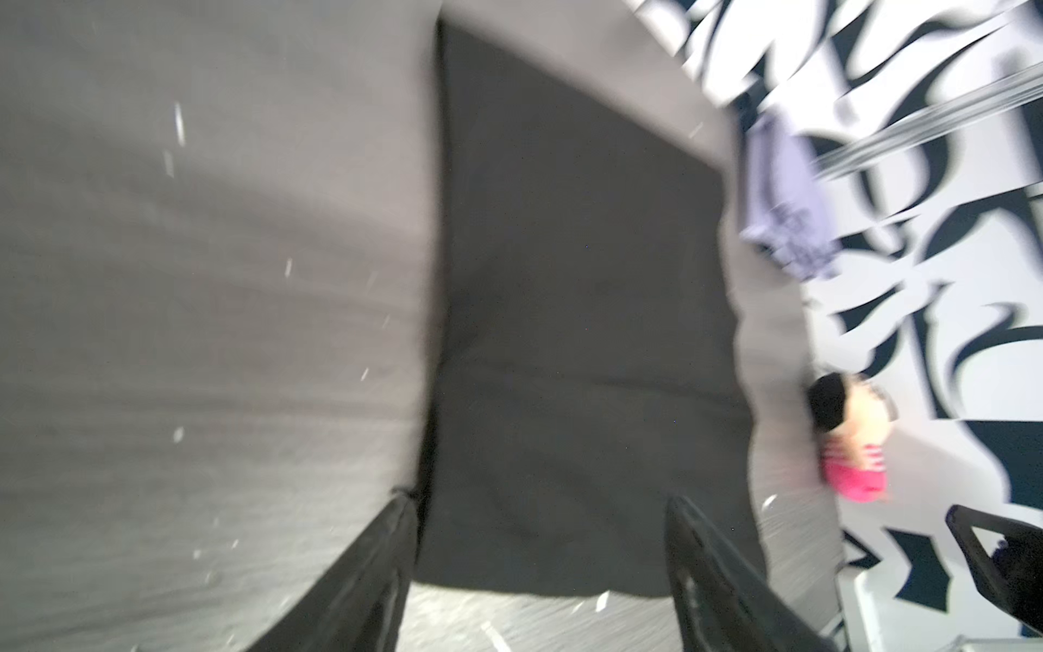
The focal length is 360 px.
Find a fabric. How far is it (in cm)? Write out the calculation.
Location: (592, 411)
Edges: (589, 594), (611, 110)
Apparent size = √((611 − 589)² + (594 − 110)²) = 484 px
True size ≈ 39.3 cm
Depth = focal length × true size / apparent size = 360 × 39.3 / 484 = 29.2 cm
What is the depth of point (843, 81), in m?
0.597
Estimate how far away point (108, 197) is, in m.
0.138
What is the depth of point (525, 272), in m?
0.263
